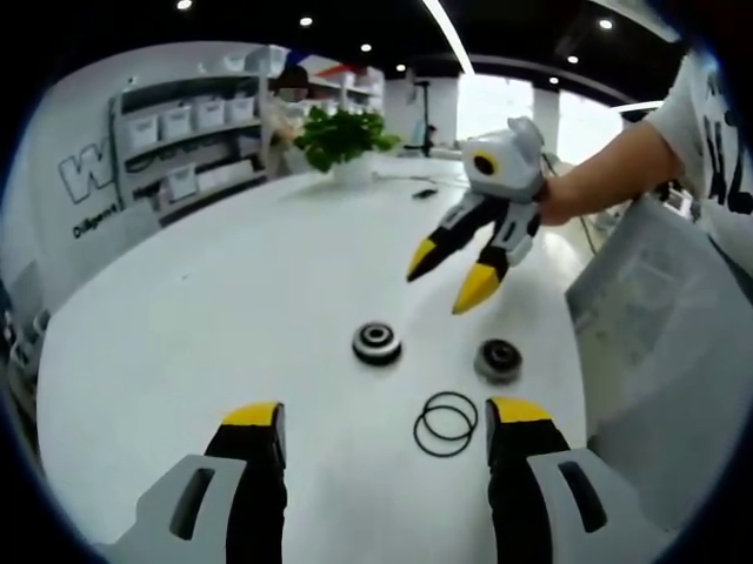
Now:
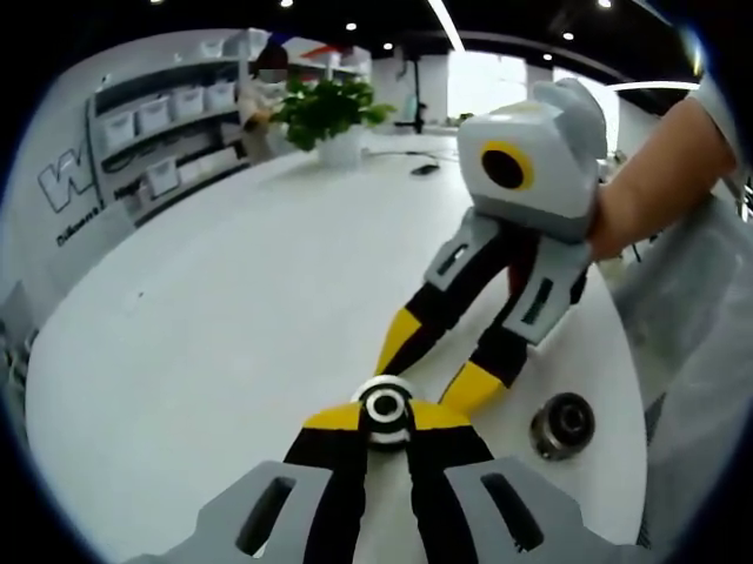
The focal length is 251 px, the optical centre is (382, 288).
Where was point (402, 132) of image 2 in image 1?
[412, 155]
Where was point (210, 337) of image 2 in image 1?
[255, 305]
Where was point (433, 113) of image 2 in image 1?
[443, 135]
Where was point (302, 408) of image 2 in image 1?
[324, 342]
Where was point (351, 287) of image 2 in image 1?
[359, 276]
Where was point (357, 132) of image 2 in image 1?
[368, 157]
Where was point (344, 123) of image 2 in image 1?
[357, 150]
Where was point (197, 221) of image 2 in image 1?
[228, 226]
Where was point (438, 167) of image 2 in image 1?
[436, 192]
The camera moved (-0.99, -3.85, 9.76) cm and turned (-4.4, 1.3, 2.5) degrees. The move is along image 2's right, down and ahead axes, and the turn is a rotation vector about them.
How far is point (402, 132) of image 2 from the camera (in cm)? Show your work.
Same point in image 1: (412, 155)
Lens distortion: too large to triangulate
Estimated depth ≈ 186.1 cm
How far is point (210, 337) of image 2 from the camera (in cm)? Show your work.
Same point in image 1: (255, 305)
Lens distortion: too large to triangulate
Estimated depth ≈ 18.3 cm
